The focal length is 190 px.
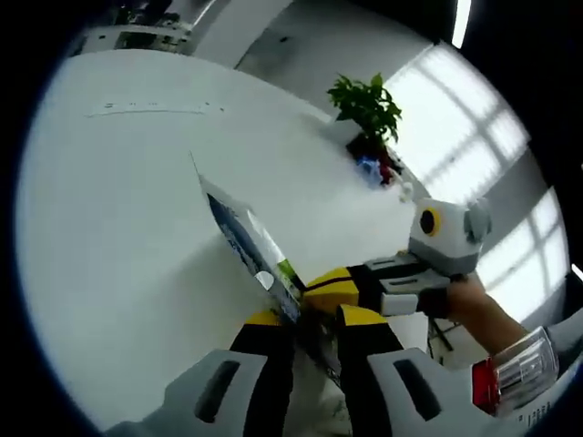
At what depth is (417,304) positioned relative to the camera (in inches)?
5.09

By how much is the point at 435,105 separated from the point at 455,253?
2.376 meters

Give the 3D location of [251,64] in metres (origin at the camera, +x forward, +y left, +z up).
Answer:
(2.051, 0.884, 2.405)

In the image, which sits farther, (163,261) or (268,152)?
(268,152)

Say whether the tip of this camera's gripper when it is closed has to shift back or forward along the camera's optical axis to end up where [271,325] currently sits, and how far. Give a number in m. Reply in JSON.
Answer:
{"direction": "back", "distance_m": 0.041}

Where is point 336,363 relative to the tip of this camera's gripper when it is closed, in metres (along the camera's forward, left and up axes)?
(0.013, -0.025, -0.073)

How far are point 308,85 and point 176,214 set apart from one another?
2.544m

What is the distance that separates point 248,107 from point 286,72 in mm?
2375

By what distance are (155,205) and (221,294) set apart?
0.095 metres

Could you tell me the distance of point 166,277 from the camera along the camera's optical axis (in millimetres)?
103

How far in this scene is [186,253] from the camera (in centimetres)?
12.4

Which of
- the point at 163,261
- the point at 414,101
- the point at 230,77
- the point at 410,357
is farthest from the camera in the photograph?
the point at 414,101

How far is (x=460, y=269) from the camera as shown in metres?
0.134

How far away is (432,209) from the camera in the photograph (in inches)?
6.26

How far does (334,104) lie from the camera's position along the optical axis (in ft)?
2.323

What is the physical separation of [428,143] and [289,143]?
2.069m

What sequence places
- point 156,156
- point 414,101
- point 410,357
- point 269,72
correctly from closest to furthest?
point 410,357
point 156,156
point 414,101
point 269,72

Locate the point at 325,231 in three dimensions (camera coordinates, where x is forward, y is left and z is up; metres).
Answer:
(0.273, -0.021, -0.010)

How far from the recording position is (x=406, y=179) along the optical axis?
1.954 metres

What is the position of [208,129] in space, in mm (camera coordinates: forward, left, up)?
(235, 154, 142)

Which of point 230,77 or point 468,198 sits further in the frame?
point 468,198

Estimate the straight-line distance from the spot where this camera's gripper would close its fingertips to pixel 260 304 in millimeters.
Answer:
43

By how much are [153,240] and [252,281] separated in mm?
88

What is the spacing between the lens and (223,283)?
5.18 inches

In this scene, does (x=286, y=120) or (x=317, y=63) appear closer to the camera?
(x=286, y=120)

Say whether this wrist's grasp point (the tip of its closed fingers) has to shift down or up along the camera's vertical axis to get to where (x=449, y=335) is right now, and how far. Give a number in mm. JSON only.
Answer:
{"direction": "down", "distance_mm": 1536}

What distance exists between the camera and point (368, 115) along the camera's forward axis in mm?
629
